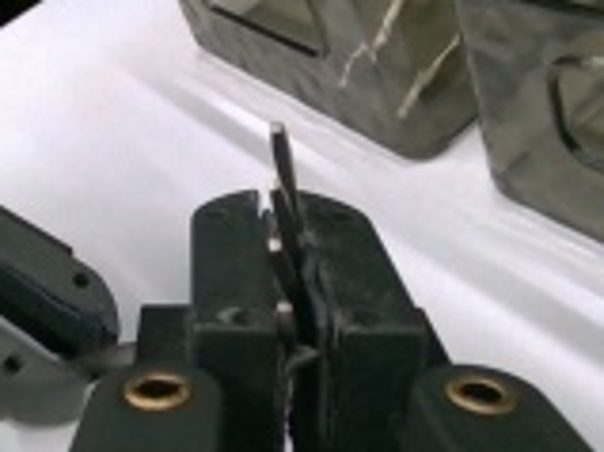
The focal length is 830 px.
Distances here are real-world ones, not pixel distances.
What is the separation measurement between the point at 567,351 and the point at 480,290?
30 mm

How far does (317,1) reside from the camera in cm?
25.6

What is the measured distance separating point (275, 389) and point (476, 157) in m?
0.206

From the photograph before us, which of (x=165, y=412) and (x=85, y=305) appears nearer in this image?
(x=165, y=412)

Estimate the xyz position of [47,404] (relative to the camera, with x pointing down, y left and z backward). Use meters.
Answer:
(0.031, 0.045, -0.141)

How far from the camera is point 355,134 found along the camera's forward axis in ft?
0.981

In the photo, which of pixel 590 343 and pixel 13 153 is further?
pixel 13 153

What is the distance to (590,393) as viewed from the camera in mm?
204

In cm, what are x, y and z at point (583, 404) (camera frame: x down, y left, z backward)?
(4.1, -6.4, -20.3)

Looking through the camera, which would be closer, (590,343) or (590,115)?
(590,343)

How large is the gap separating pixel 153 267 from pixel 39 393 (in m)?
0.144

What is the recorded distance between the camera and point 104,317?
147mm

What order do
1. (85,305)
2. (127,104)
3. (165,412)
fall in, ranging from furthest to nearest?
(127,104) → (85,305) → (165,412)

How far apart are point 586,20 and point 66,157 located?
235mm

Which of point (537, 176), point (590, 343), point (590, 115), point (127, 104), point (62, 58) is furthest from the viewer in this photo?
point (62, 58)

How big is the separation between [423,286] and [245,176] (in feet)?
0.293

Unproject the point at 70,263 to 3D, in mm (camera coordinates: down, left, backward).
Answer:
(7, 43, -149)

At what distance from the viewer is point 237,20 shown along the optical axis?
1.049 feet

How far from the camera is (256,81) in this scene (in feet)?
1.123

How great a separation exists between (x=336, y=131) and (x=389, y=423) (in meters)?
0.232

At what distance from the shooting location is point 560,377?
20.9 centimetres

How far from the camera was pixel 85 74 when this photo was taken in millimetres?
398

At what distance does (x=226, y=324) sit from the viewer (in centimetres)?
7.6
